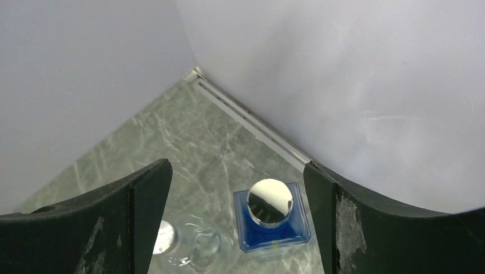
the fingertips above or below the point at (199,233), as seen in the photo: Above
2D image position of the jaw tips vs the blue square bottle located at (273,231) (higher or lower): Higher
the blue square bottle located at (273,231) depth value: 0.20 m
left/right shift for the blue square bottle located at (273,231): Right 0.03 m
